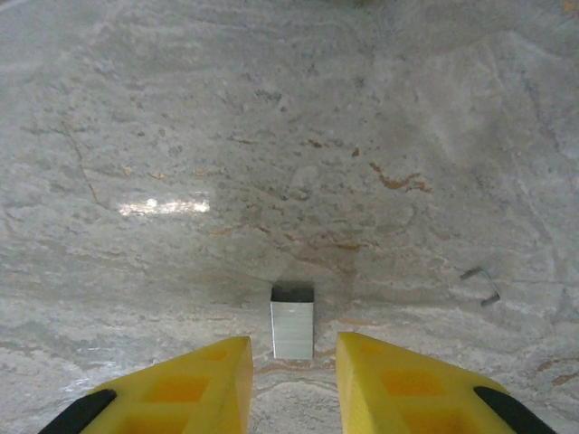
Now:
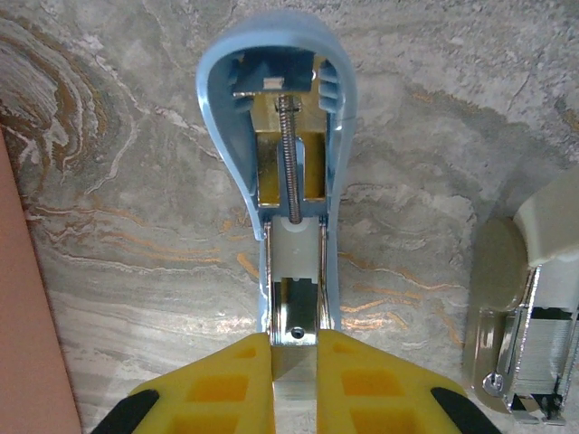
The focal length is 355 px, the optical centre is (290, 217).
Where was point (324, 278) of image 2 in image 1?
moved
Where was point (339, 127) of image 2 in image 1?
moved
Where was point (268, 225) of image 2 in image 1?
moved
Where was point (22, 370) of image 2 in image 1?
out of view
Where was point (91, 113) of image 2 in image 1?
out of view
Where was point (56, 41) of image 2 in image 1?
out of view
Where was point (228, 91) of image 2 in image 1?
moved
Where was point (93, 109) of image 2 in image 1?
out of view
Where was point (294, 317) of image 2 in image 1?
moved
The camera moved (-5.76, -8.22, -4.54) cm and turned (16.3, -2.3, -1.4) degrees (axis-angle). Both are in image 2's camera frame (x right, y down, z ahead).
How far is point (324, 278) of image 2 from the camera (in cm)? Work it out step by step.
Match in image 1: it moved, so can't triangulate
Depth ≈ 10.1 cm
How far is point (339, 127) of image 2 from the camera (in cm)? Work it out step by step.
Match in image 1: it moved, so can't triangulate
Depth ≈ 6.5 cm
